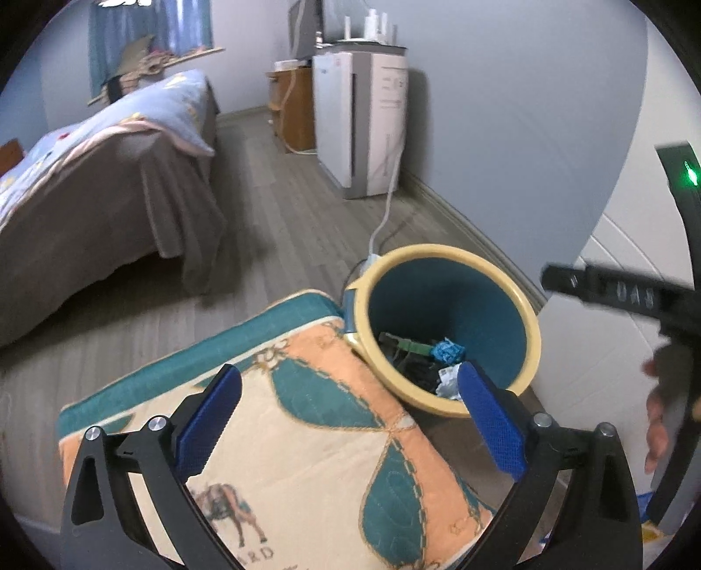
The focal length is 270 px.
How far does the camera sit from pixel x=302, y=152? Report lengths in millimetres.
1380 millimetres

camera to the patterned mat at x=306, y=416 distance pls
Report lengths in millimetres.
262 millimetres

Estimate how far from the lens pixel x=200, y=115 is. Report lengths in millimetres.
744 millimetres

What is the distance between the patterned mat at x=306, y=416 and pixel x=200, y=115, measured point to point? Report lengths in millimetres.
1066 millimetres

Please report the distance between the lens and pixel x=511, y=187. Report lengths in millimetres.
588 millimetres

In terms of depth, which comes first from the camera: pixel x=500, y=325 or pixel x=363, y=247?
Pixel x=500, y=325

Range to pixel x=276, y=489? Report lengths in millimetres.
210 millimetres

